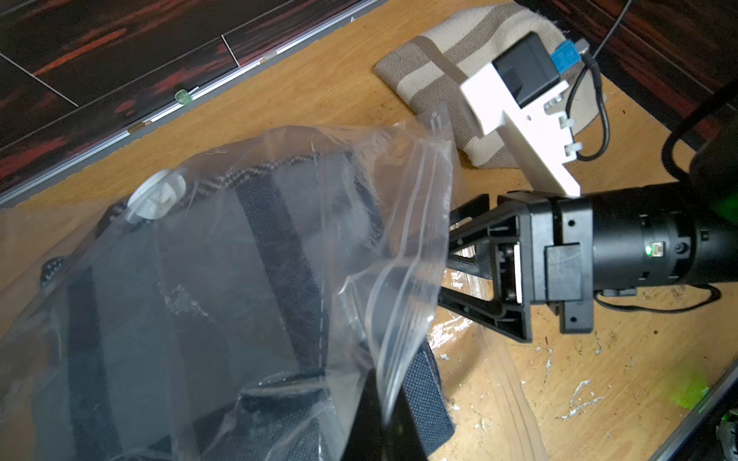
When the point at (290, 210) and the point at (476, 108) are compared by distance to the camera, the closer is the point at (476, 108).
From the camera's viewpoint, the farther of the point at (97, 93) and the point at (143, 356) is the point at (97, 93).
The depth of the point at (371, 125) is 393 mm.
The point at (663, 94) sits 407 mm from the camera.
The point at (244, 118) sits 407 mm from the camera.
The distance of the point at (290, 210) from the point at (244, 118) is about 298 mm.
